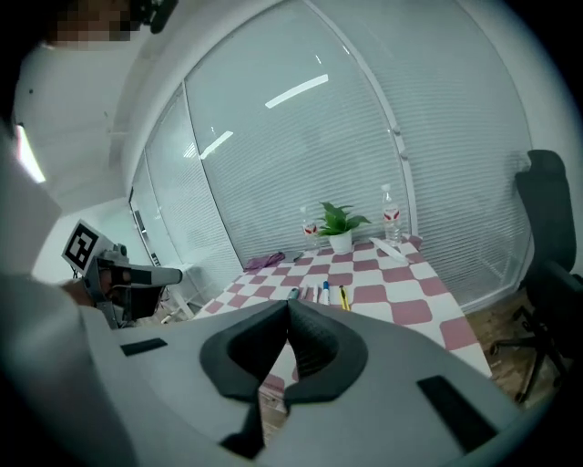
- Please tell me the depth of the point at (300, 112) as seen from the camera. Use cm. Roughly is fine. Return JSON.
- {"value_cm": 54}
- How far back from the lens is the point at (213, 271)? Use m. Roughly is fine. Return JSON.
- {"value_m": 1.22}
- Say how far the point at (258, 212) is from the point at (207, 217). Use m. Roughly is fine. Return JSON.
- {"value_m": 0.49}
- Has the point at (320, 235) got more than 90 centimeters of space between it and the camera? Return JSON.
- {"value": false}
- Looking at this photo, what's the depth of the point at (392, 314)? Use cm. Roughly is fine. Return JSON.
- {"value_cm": 23}
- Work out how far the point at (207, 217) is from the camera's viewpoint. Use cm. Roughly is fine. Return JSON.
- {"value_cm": 98}
